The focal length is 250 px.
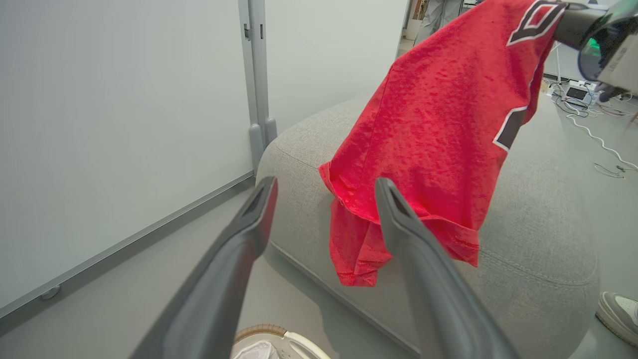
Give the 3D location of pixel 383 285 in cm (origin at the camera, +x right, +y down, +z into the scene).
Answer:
(9.4, 16.9, 35.4)

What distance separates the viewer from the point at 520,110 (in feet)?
0.64

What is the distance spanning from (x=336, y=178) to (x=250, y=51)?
1.670 ft

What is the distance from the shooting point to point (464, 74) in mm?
214

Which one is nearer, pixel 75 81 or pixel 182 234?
pixel 75 81

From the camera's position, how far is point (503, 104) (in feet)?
0.65

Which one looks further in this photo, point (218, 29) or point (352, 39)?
point (352, 39)

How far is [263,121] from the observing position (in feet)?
2.48

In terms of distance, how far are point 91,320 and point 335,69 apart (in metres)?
1.01

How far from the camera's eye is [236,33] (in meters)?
0.58

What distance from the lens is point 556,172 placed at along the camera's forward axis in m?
0.37

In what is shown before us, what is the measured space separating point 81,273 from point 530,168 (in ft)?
3.09

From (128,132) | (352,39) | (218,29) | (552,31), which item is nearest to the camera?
(552,31)

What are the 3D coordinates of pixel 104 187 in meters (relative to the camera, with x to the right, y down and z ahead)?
(-0.435, 0.032, 0.469)

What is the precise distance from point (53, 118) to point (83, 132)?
47mm

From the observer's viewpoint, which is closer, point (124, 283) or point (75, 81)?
point (75, 81)

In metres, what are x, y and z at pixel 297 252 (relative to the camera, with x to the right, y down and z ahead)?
(-0.044, 0.157, 0.468)

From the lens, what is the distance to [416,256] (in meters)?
0.07

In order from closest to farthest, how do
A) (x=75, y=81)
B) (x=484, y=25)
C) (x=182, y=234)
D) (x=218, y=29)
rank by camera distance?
(x=484, y=25) → (x=75, y=81) → (x=218, y=29) → (x=182, y=234)

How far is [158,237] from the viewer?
64.0 cm

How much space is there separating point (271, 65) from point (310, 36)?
0.19m

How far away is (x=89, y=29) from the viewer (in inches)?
14.34

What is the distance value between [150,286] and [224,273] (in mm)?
637
